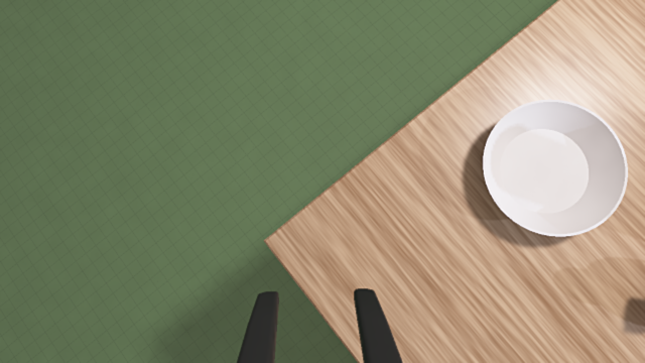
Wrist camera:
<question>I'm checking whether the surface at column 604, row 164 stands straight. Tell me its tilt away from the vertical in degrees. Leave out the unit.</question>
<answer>44</answer>
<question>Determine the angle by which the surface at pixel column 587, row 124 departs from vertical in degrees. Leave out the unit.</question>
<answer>43</answer>
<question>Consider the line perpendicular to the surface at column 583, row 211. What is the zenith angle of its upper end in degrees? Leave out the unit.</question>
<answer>45</answer>
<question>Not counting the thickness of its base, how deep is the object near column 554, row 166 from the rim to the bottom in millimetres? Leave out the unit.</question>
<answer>23</answer>
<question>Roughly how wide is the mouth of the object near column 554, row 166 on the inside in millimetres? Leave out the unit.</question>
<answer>130</answer>
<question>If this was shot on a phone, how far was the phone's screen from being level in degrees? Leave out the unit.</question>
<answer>10</answer>
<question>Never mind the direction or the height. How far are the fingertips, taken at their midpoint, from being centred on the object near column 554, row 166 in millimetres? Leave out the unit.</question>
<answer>229</answer>
